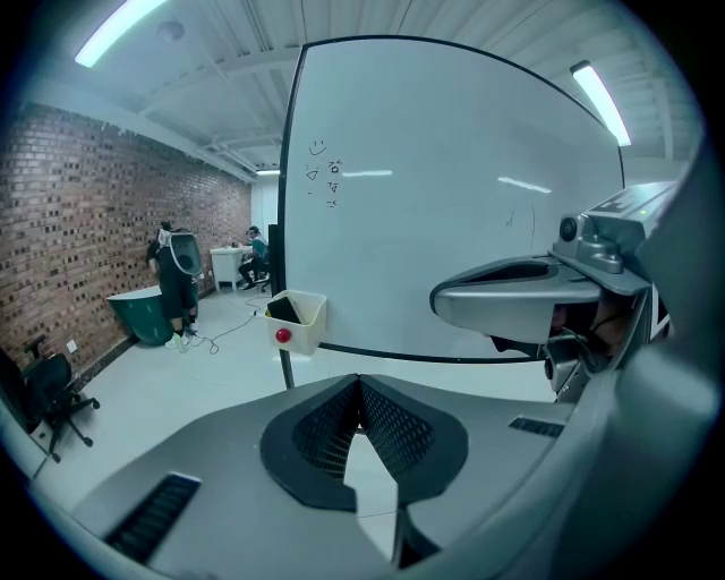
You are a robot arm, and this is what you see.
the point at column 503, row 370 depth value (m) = 1.28
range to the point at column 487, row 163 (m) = 0.28
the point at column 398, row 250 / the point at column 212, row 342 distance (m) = 2.14
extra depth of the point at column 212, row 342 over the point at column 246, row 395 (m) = 0.46
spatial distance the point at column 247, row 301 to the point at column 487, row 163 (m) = 3.17
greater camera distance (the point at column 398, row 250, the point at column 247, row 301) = point at column 247, row 301
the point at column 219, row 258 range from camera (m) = 2.69
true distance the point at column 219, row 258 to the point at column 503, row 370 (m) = 4.50
